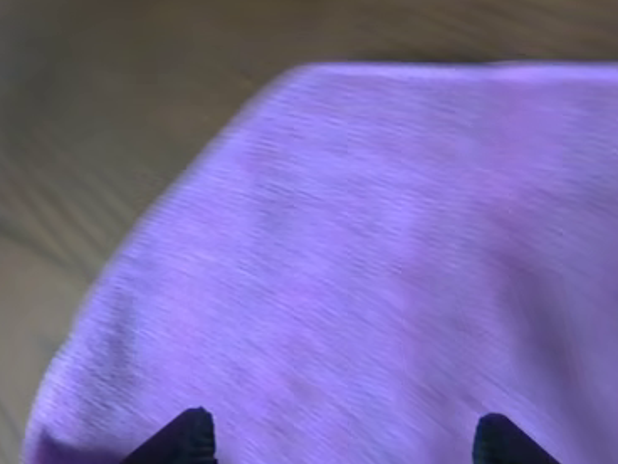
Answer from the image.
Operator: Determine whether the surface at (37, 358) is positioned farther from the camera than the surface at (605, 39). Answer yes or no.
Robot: yes
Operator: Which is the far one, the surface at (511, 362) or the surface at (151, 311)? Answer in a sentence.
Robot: Between the surface at (511, 362) and the surface at (151, 311), the object deeper in the scene is the surface at (151, 311).
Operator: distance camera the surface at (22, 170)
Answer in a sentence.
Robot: The surface at (22, 170) appears at a camera distance of 260mm.
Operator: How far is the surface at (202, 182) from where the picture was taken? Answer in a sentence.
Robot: The camera depth at the surface at (202, 182) is 208mm.
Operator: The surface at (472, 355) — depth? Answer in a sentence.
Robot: The camera sees the surface at (472, 355) at a depth of 154mm.
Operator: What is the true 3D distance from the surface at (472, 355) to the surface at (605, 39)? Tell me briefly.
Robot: Straight-line distance, the surface at (472, 355) to the surface at (605, 39): 96mm.
